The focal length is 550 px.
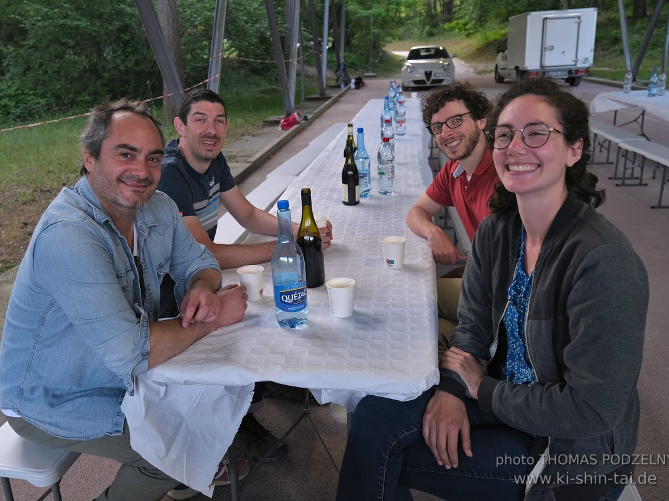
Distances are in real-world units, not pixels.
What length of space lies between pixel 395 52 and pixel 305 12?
16.3 meters

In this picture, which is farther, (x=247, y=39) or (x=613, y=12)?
(x=613, y=12)

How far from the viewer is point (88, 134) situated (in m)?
1.59

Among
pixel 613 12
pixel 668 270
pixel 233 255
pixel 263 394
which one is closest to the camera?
pixel 233 255

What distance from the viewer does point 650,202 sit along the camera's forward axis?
5.68 m

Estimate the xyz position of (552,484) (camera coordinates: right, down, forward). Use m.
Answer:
(0.53, 0.57, 1.34)

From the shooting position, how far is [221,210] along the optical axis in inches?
248

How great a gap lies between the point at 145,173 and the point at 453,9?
161ft

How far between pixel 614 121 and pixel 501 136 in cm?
820

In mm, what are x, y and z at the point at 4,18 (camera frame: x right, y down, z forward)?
(-9825, -6919, 16220)

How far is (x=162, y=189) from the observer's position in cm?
226

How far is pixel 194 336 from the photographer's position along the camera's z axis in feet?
5.08

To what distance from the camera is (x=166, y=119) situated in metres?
11.5

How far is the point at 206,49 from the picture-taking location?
18250 millimetres

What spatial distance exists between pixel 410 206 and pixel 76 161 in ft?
25.1

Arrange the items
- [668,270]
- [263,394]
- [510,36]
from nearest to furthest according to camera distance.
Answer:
[263,394], [668,270], [510,36]

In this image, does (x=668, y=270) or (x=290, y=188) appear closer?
(x=290, y=188)

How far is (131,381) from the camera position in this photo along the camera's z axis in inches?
55.8

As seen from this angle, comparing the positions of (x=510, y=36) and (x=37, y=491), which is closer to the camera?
(x=37, y=491)

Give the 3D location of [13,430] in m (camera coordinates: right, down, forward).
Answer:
(-0.99, 0.56, 1.69)

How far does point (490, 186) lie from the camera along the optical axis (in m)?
2.50

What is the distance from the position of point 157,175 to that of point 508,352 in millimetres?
1197

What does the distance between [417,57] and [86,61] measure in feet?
34.2
